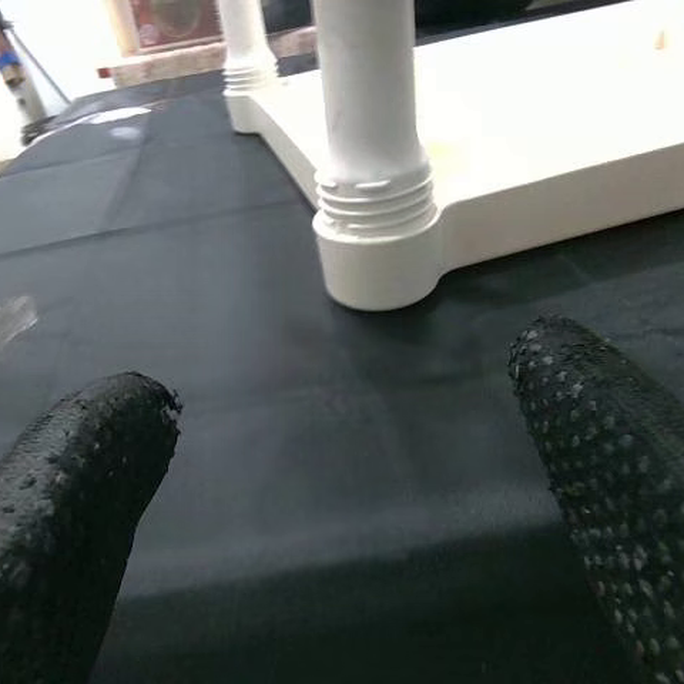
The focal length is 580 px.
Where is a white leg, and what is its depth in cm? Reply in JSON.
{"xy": [250, 70], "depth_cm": 49.2}
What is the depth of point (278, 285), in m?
0.282
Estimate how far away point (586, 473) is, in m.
0.077
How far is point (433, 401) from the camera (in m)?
0.195
